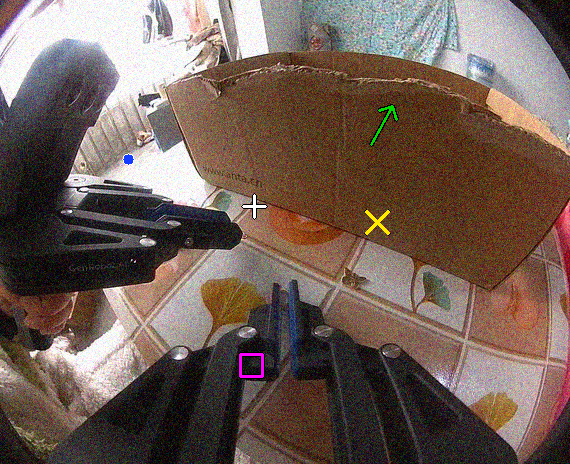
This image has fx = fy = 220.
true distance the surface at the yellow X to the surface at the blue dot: 221.7 centimeters.
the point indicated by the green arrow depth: 7.4 centimeters.
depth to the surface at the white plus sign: 18.7 centimeters.
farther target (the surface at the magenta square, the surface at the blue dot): The surface at the blue dot.
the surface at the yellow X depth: 13.1 centimeters.
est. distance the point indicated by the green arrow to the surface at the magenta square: 11.7 centimeters.
